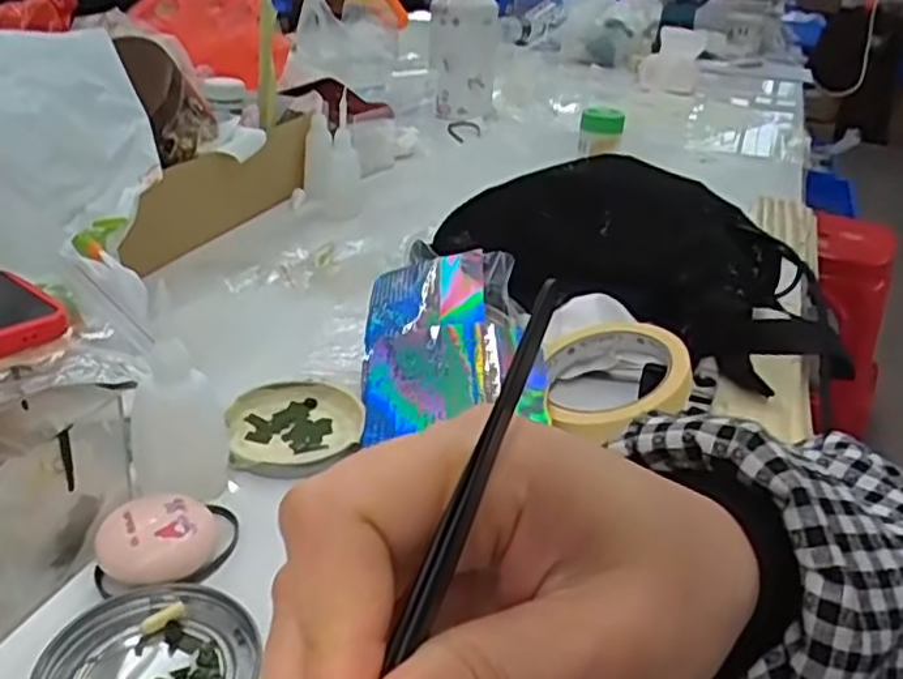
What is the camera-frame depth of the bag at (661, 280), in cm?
60.9
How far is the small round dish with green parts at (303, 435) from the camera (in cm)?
44.1
